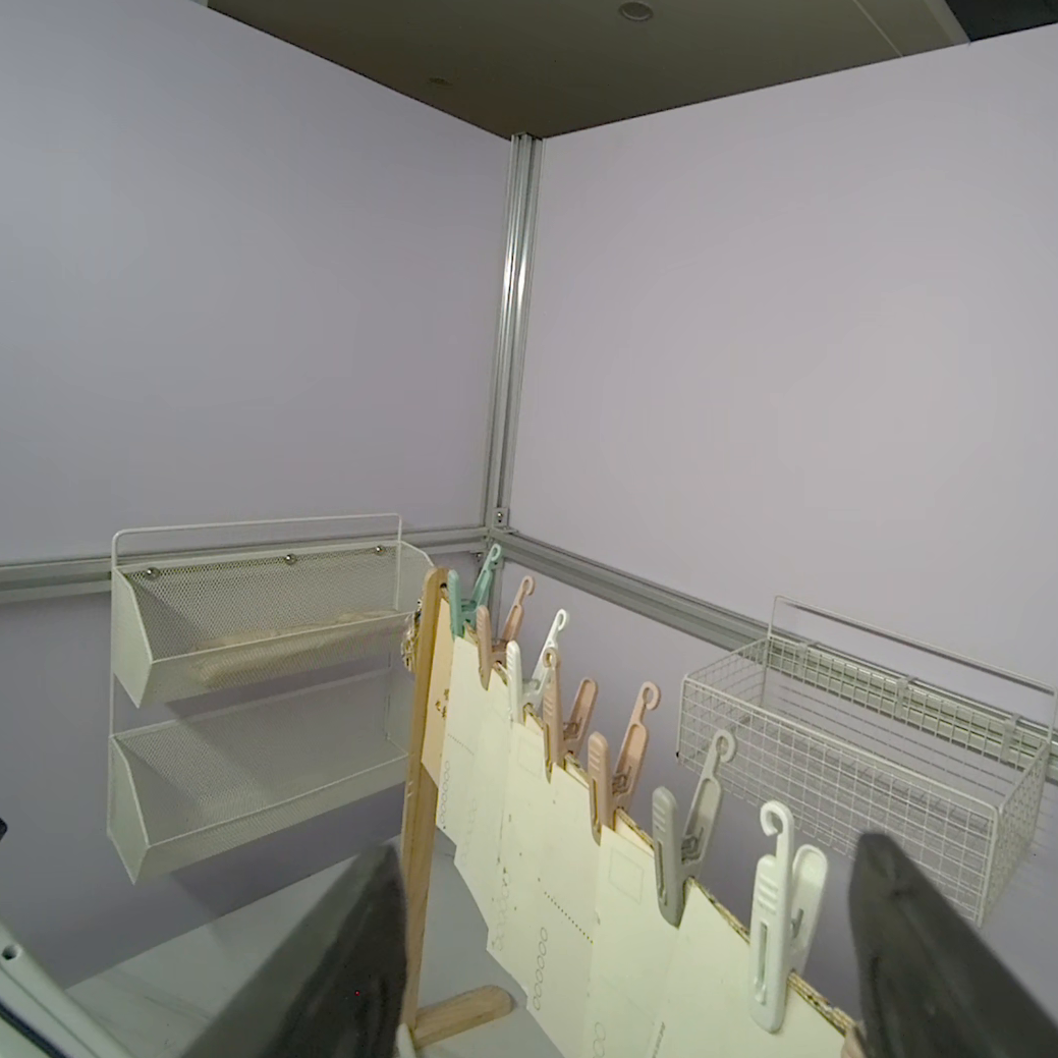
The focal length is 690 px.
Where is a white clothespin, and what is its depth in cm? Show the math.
Position in the image: (791, 874)
Endpoints: (777, 1029), (793, 845)
Apparent size = sqrt((793 - 777)**2 + (1029 - 845)**2) = 185 px
Real size ~ 6.2 cm
Distance from the camera = focal length * real size / apparent size = 690 * 6.2 / 185 = 23.1 cm
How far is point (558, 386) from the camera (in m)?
0.971
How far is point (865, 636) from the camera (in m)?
0.679
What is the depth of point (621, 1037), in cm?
32.9
